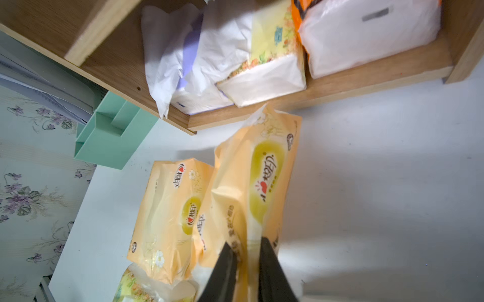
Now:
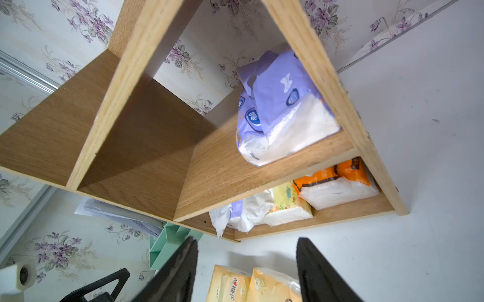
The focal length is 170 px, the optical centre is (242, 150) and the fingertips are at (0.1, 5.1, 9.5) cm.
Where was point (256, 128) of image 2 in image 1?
out of view
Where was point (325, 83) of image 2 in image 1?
out of view
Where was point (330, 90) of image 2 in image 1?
out of view
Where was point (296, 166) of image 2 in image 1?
out of view
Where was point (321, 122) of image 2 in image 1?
out of view
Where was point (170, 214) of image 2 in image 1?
[60, 47]
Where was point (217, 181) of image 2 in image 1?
out of view
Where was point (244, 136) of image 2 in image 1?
out of view
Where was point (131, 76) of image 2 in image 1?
out of view
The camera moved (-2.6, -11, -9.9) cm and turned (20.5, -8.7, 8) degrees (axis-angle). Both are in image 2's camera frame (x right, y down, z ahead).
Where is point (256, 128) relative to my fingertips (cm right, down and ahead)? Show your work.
In image 1: out of view, so can't triangulate
Depth by eye ≈ 17.3 cm
Right of the camera ≈ 1.5 cm
Down from the camera ≈ -2.0 cm
From the fingertips = (right, down, depth) − fingertips = (1.5, -2.0, 17.3) − (0.1, 5.1, 9.5) = (1.4, -7.1, 7.8) cm
Would closing now pinch that exact spot? no
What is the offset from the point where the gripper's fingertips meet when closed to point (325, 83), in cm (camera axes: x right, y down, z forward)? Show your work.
In image 1: out of view, so can't triangulate
Depth by eye ≈ 9.7 cm
Right of the camera ≈ 4.8 cm
Down from the camera ≈ -3.6 cm
From the fingertips = (right, down, depth) − fingertips = (4.8, -3.6, 9.7) − (0.1, 5.1, 9.5) = (4.7, -8.7, 0.2) cm
Would closing now pinch that exact spot? no
